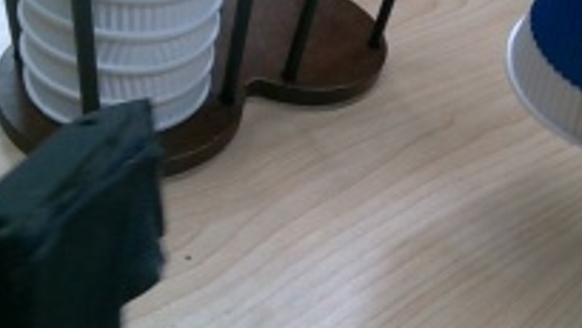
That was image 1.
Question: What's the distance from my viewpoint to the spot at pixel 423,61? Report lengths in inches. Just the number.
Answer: 14.5

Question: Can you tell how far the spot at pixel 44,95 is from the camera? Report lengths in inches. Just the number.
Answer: 10.2

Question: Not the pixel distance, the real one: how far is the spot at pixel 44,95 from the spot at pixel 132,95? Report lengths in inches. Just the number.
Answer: 1.5

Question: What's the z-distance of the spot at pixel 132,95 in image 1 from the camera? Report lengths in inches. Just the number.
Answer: 9.8

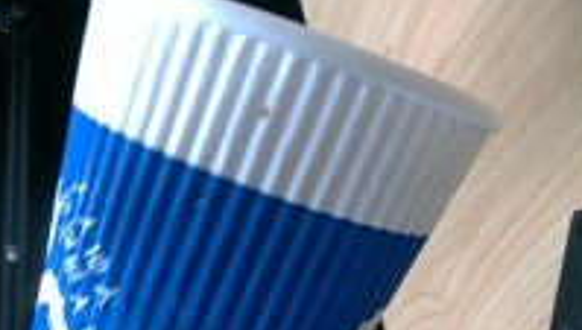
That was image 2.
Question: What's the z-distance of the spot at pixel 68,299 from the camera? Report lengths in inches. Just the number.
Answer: 3.4

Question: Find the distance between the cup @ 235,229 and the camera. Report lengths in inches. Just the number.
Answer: 3.1

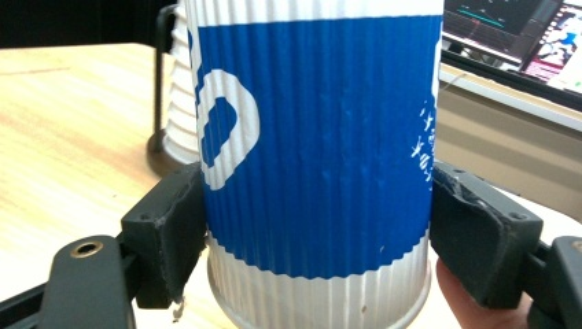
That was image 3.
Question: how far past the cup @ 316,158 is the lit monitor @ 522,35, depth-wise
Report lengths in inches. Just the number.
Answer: 55.6

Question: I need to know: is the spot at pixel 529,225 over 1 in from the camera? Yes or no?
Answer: yes

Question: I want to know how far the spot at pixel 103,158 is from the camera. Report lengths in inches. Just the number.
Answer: 10.0

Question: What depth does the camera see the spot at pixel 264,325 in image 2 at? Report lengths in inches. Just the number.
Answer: 3.2

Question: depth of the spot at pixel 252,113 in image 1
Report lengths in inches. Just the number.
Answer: 12.1

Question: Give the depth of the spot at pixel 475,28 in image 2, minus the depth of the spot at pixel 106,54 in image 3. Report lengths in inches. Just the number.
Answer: -5.4

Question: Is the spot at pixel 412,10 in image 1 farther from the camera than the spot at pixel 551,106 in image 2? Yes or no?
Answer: yes

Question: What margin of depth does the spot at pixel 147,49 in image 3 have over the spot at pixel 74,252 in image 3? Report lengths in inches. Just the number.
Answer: 19.2

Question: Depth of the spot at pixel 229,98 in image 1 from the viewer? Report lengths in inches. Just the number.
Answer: 11.4

